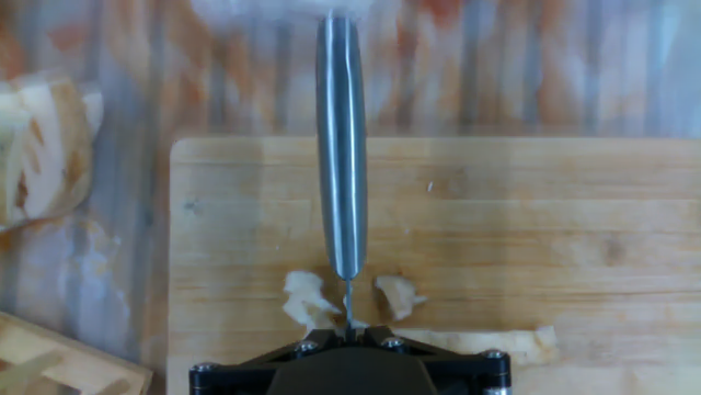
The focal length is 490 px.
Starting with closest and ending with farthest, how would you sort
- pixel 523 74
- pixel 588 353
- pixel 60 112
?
pixel 60 112 → pixel 588 353 → pixel 523 74

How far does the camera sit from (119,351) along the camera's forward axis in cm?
31.1

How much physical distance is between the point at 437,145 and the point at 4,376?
10.80 inches

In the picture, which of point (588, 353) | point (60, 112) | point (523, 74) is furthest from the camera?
point (523, 74)

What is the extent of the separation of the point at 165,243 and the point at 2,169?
0.318 ft

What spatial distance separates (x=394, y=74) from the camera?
32.1 cm

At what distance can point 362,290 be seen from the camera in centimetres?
29.9

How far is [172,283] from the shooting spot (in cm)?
29.6

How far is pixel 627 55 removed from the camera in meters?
0.324

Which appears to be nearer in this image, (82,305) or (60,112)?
(60,112)

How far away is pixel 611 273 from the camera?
0.992ft

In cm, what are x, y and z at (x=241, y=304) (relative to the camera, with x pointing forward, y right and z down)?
(29.7, -6.8, 6.0)

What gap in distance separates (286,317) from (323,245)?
4.8 centimetres

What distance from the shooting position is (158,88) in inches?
12.54

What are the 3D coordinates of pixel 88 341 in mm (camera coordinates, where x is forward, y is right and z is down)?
(311, -167, 86)

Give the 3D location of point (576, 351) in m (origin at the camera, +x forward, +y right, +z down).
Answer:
(0.301, 0.134, 0.089)

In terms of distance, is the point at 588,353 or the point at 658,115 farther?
the point at 658,115

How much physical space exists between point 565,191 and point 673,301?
0.308 ft

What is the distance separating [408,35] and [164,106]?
163 mm

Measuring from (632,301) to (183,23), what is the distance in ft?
1.084

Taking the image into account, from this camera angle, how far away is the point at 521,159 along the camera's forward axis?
30.4 cm

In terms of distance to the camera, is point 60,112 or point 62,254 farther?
point 62,254

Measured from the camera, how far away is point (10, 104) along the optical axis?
26.6 centimetres
